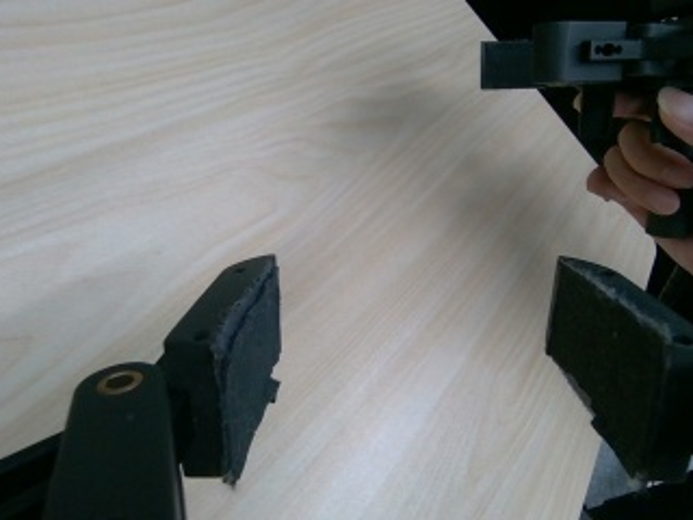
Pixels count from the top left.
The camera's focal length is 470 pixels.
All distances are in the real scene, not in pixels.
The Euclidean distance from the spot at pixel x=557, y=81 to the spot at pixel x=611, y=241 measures 0.26 m.
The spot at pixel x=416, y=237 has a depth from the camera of 0.27 m.
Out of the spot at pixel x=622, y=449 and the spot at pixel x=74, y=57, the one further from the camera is the spot at pixel x=74, y=57.
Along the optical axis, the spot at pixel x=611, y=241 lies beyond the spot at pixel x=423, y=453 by 0.18 m.
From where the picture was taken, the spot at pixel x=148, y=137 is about 0.21 m away.
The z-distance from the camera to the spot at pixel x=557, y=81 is 0.19 m.
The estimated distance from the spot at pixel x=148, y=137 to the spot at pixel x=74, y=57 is 0.05 m.
